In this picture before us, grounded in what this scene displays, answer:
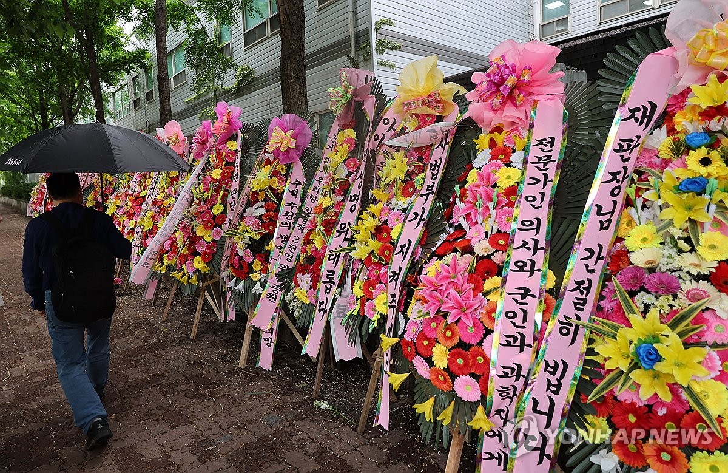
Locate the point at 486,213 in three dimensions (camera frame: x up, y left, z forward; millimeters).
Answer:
(114, -610, 2395)

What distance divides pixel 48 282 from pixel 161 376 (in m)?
1.39

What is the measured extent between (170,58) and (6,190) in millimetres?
26439

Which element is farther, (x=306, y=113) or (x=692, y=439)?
(x=306, y=113)

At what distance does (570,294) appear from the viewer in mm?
1963

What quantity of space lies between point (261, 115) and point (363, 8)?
472 centimetres

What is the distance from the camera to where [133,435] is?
3219mm

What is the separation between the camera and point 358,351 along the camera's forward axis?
3283mm

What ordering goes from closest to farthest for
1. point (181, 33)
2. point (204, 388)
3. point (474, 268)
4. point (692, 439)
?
point (692, 439)
point (474, 268)
point (204, 388)
point (181, 33)

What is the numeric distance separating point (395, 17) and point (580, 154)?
8480 mm

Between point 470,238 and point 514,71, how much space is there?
2.75ft

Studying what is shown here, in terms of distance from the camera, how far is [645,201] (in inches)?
75.7

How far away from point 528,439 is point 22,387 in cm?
412

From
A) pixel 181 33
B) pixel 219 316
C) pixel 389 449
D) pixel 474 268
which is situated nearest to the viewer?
pixel 474 268

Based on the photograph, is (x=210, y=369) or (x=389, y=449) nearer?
(x=389, y=449)

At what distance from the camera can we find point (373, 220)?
10.1ft

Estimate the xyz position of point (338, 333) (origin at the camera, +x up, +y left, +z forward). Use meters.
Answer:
(-0.68, 0.18, 3.40)

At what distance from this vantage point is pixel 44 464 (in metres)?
2.92

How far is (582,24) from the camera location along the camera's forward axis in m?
11.7

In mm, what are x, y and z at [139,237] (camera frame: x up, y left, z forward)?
(-17, 3168, 6820)

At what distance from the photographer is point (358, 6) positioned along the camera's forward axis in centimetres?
978

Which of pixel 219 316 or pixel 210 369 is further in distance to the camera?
pixel 219 316

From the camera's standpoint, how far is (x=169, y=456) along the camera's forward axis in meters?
2.94
